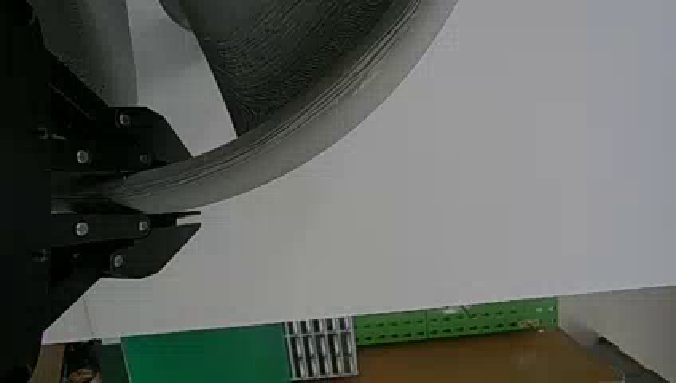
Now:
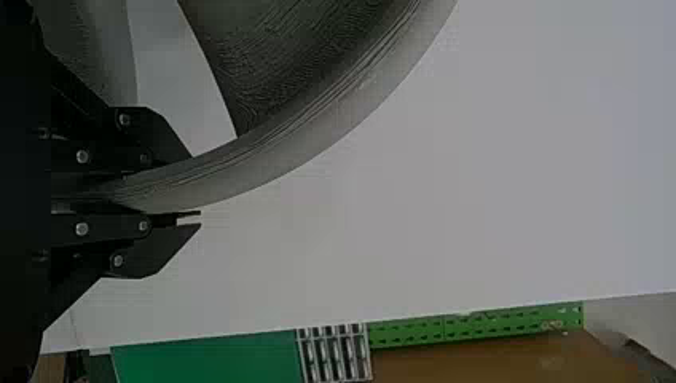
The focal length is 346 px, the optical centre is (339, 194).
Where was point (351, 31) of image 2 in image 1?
moved
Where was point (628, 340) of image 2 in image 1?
[601, 338]
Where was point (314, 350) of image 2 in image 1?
[303, 346]
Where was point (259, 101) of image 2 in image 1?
moved
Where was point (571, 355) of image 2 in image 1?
[545, 352]
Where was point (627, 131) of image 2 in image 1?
[569, 158]
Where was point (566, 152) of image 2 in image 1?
[519, 174]
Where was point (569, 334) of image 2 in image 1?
[545, 332]
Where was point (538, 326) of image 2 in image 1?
[515, 324]
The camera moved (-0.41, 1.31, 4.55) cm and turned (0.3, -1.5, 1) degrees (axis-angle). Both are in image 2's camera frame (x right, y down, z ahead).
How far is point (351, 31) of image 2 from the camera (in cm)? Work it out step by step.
Same point in image 1: it moved, so can't triangulate
Depth by eye ≈ 11.7 cm
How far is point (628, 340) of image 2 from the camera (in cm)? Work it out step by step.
Same point in image 1: (601, 338)
Lens distortion: small
Corrected for the turn = (601, 338) rotated by (-0.3, 1.5, -1) degrees = (619, 338)
Disparity in x = 619 - 628 = -9 px, too small to triangulate
Depth by eye ≈ 128.8 cm
